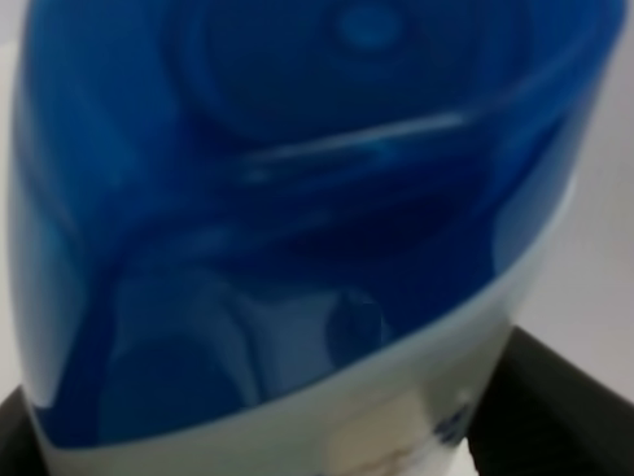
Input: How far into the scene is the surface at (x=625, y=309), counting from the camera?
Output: 45.8 centimetres
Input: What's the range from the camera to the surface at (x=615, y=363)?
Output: 43.1 centimetres
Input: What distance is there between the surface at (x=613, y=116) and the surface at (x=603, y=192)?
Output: 5.0 centimetres
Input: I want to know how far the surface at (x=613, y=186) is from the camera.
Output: 45.1 centimetres
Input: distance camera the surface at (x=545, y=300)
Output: 46.0 centimetres
